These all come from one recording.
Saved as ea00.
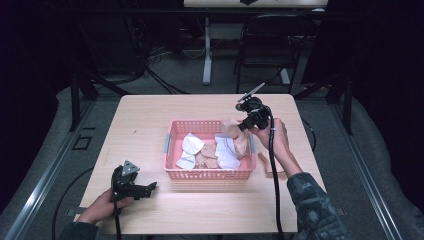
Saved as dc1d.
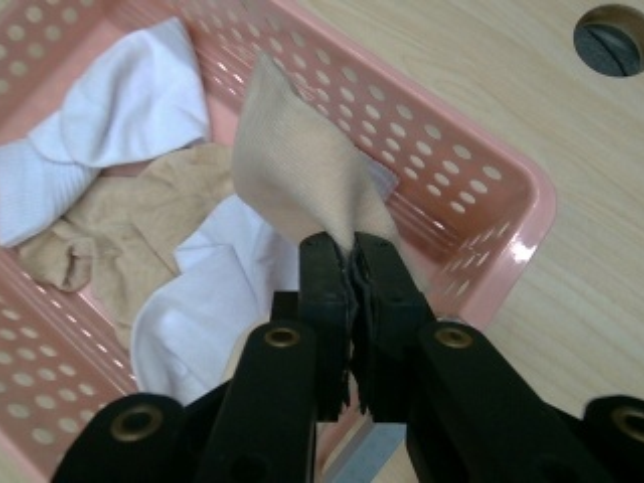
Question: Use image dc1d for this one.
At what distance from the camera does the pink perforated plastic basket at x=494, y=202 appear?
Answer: ~20.0 centimeters

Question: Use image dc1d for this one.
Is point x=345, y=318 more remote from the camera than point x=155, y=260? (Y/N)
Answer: N

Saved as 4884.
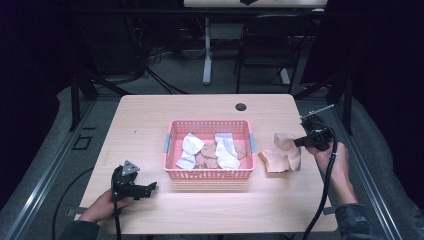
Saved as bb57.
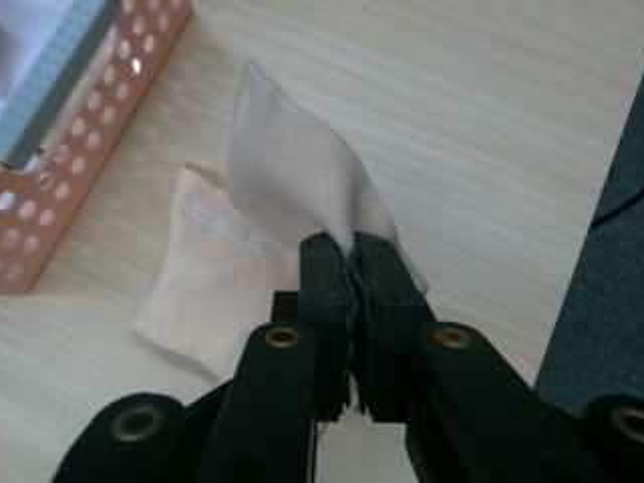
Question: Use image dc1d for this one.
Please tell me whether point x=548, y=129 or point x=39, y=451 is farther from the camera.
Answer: point x=548, y=129

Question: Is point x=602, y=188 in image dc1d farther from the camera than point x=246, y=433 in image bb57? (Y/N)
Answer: Y

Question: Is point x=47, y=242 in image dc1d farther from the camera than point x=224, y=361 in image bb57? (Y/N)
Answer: Y

